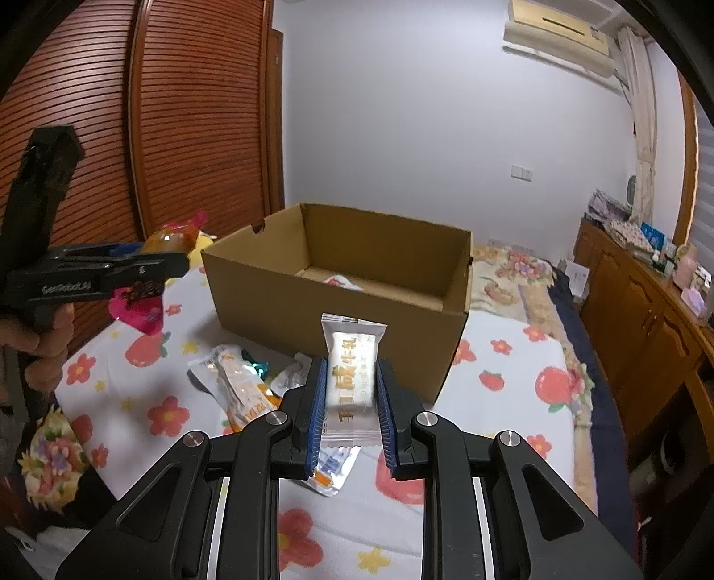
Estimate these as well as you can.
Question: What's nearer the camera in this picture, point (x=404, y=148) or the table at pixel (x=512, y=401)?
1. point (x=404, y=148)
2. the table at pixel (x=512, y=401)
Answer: 2

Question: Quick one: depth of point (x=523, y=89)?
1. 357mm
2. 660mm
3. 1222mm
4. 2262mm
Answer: 3

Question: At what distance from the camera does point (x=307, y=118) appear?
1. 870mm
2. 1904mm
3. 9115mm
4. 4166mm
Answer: 2

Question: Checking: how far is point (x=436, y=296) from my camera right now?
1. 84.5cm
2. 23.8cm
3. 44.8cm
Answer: 3

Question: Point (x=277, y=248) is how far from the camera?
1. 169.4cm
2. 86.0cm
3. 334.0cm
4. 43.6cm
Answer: 4

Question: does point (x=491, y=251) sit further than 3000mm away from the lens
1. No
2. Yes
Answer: 1

